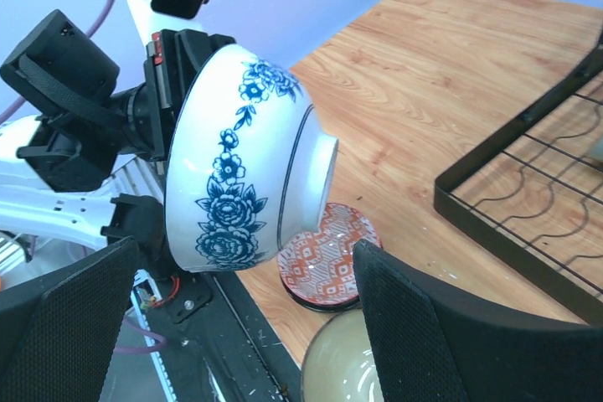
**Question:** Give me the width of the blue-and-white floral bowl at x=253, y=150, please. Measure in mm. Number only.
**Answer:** 69

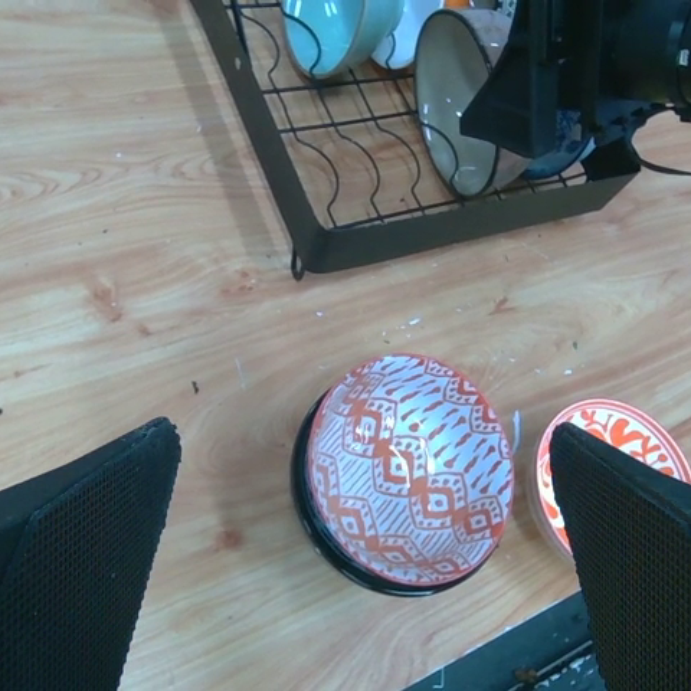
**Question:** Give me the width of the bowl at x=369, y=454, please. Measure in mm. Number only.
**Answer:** 117

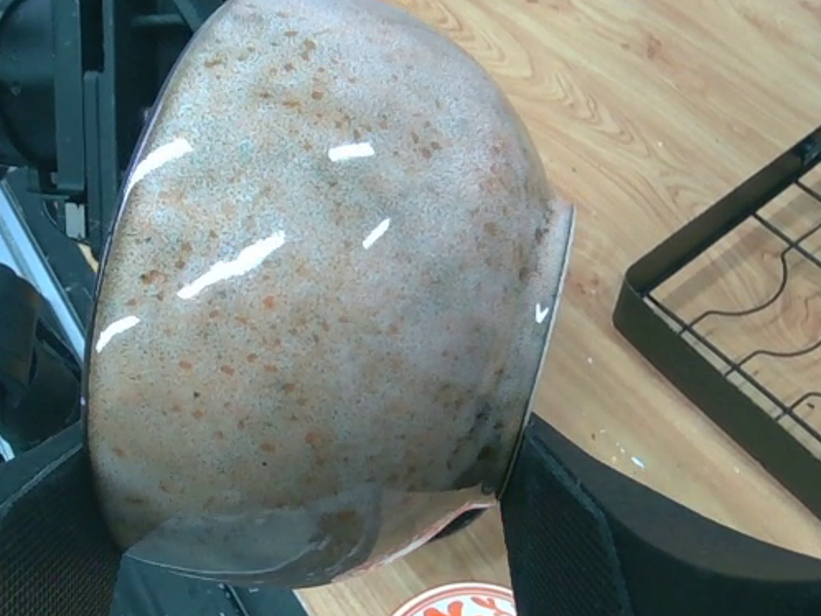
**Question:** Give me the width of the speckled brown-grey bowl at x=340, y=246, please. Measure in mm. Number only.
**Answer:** 69

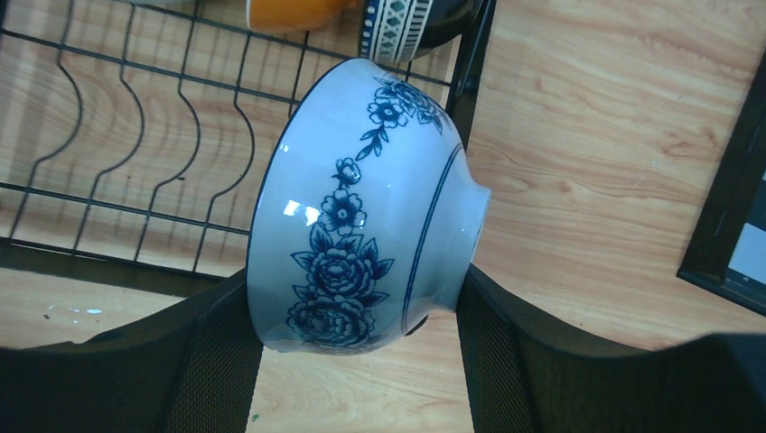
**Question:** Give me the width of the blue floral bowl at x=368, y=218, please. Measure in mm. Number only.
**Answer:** 65

